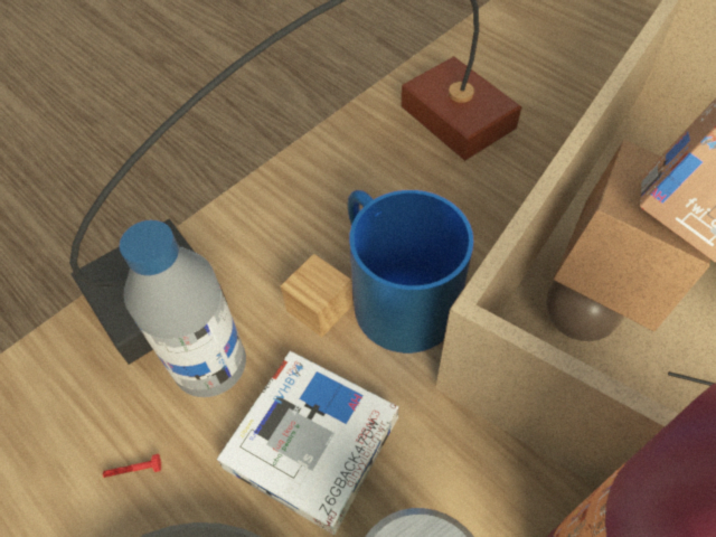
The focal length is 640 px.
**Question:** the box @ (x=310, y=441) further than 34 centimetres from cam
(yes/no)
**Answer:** Yes

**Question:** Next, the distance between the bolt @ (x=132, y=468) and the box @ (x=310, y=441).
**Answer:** 12.6 centimetres

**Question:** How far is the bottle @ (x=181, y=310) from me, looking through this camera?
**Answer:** 38.4 centimetres

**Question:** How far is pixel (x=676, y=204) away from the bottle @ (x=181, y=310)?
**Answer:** 30.1 centimetres

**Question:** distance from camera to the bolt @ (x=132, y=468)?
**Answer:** 44.4 centimetres

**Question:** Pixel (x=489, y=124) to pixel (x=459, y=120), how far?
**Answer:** 2.8 centimetres

